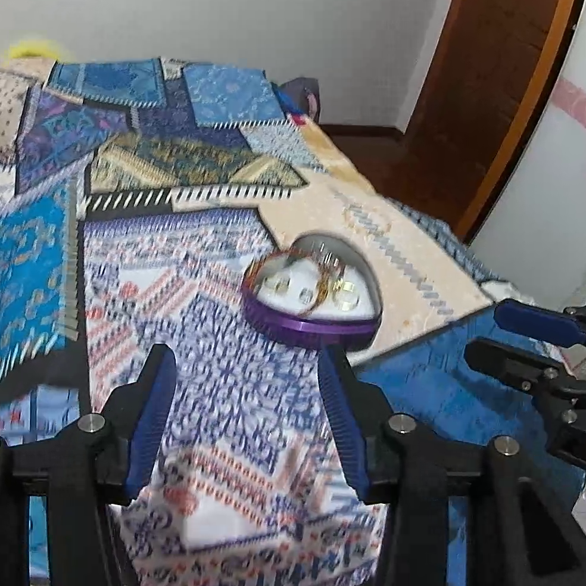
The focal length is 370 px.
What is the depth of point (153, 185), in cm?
34.9
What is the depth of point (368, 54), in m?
1.657
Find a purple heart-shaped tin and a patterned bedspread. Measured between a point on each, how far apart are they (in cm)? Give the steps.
Purple heart-shaped tin: at (309, 318), depth ≈ 22.7 cm
Patterned bedspread: at (8, 258), depth ≈ 27.2 cm
Offset across the image ≈ 25.1 cm
Depth offset = 27.2 - 22.7 = 4.5 cm
Straight-line distance = √(offset across the image² + depth offset²) = √(25.1² + 4.5²) = 25.5 cm
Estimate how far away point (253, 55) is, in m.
1.445
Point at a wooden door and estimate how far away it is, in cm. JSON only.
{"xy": [503, 37], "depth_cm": 123.4}
